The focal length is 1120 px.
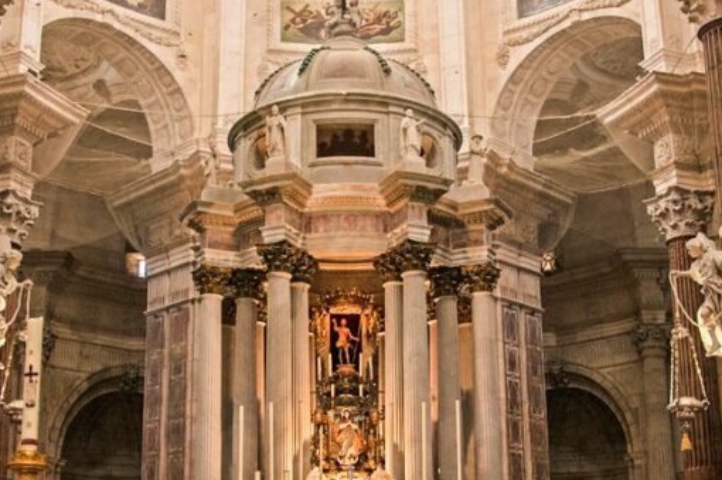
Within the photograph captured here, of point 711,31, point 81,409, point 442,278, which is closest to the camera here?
point 711,31

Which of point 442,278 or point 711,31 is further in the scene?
point 442,278

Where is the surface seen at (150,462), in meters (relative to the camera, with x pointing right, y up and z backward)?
(-3.59, -3.79, -18.96)

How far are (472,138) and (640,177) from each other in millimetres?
5386

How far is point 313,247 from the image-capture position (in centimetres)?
1599

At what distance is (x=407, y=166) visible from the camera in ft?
51.3

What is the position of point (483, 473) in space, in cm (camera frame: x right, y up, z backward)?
(169, -323, -1536)

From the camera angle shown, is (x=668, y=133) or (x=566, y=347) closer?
(x=668, y=133)

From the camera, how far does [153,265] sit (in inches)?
796

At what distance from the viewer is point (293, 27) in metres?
22.0

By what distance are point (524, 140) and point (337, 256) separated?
20.9ft

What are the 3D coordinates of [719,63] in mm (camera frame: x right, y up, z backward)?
(4222, 2073, -13385)

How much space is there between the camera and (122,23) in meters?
20.7

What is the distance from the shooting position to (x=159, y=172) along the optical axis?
67.2ft

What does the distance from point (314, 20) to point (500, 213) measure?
24.3 feet

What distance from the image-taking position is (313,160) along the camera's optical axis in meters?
16.5

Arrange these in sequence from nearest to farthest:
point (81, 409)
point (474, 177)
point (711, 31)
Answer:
point (711, 31), point (474, 177), point (81, 409)

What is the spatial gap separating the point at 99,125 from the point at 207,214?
861 centimetres

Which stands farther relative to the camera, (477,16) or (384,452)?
(477,16)

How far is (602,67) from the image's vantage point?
2244cm

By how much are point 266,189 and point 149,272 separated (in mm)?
5748

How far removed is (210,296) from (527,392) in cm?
617

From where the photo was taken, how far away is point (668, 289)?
23.4m
